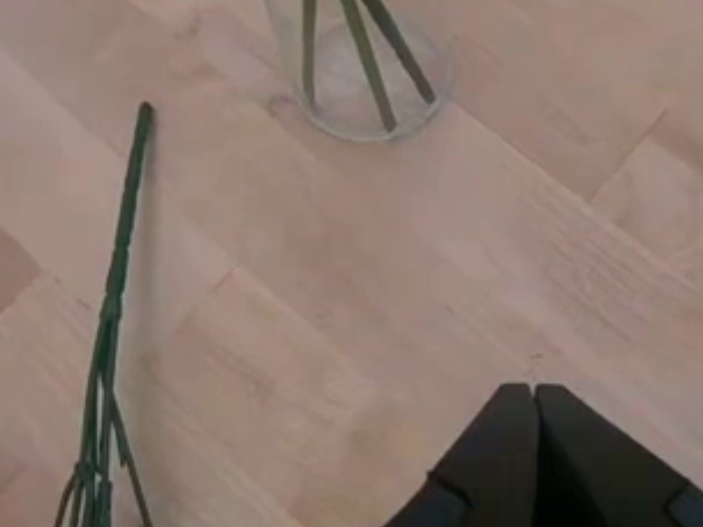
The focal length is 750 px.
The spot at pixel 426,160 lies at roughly 26.5 cm from the camera.
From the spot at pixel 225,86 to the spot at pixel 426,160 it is 8.1 cm.
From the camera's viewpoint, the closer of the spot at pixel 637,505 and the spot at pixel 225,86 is the spot at pixel 637,505.
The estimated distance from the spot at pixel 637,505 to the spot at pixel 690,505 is 0.5 cm.
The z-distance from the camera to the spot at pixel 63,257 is 27.6 cm.
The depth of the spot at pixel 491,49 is 27.4 cm.
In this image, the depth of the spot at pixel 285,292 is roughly 25.8 cm.
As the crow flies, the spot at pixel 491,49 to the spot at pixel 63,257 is 16.9 cm.
